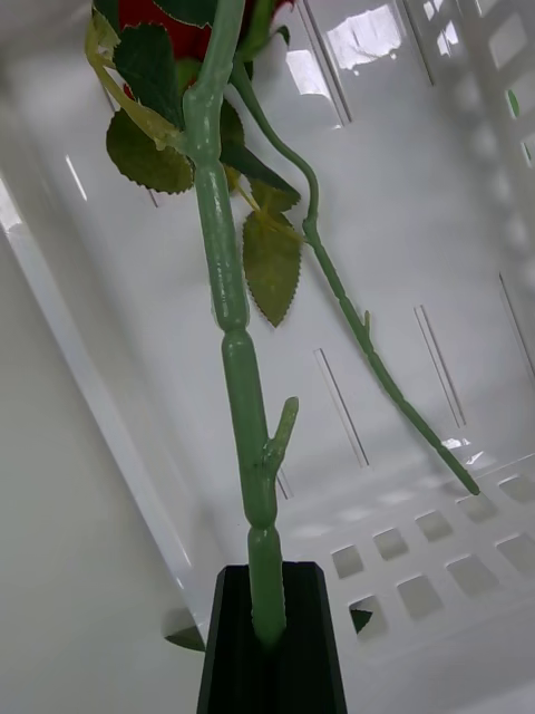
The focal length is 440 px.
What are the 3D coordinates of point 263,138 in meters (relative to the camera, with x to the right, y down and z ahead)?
(0.001, -0.115, 0.229)

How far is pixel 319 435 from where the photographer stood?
0.25 metres

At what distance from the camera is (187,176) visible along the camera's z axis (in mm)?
221

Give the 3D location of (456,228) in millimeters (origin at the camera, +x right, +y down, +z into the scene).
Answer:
(105, -70, 234)

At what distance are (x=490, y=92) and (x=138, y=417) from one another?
24.5cm

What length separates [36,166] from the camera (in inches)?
8.83

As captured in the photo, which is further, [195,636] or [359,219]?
[195,636]

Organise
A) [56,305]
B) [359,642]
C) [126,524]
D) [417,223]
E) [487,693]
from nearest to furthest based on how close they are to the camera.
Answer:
[487,693] → [359,642] → [56,305] → [417,223] → [126,524]

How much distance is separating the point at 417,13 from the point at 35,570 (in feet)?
1.25

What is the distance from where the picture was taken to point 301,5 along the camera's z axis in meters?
0.22

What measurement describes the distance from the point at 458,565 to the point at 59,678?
0.26 metres

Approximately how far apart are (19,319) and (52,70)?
13.1 cm

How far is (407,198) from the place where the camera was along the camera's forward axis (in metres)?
0.23

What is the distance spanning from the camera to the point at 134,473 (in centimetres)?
21.8

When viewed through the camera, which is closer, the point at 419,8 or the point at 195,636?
the point at 419,8

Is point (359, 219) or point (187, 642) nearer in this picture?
point (359, 219)

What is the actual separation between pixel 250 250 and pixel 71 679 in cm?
29.1

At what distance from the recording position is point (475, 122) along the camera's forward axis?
0.23 meters

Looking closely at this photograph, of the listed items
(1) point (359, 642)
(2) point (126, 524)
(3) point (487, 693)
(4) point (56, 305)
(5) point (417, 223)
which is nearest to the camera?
(3) point (487, 693)

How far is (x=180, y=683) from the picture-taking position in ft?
0.92

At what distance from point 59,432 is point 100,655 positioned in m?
0.15

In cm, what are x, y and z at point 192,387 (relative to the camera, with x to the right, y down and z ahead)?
(-3.8, 1.6, 24.3)

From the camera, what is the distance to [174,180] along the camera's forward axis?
219 millimetres
